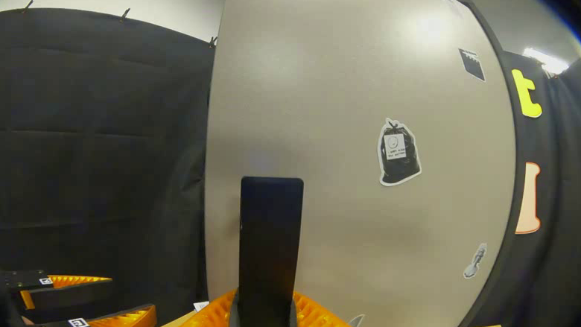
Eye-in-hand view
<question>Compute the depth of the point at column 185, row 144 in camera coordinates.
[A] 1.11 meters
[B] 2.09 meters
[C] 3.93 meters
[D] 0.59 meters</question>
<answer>D</answer>
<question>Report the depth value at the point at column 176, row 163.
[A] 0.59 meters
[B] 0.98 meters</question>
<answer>A</answer>
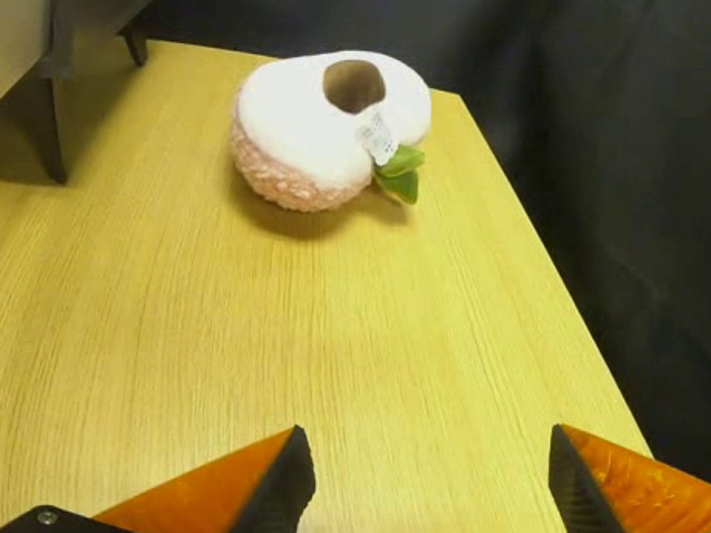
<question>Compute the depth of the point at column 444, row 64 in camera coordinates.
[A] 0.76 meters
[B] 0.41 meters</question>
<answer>A</answer>
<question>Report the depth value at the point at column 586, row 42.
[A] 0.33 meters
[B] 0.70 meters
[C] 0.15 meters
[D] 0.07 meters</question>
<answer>B</answer>
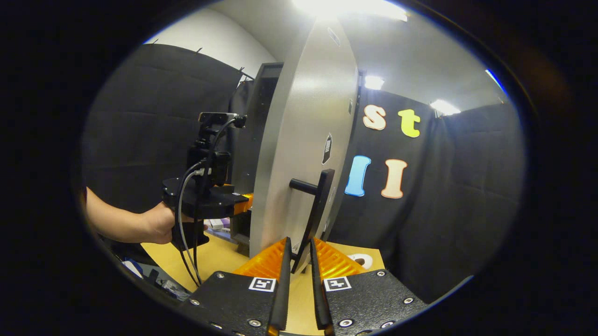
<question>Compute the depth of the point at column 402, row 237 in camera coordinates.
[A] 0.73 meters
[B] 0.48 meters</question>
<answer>A</answer>
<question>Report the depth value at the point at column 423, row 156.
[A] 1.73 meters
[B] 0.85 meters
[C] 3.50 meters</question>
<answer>B</answer>
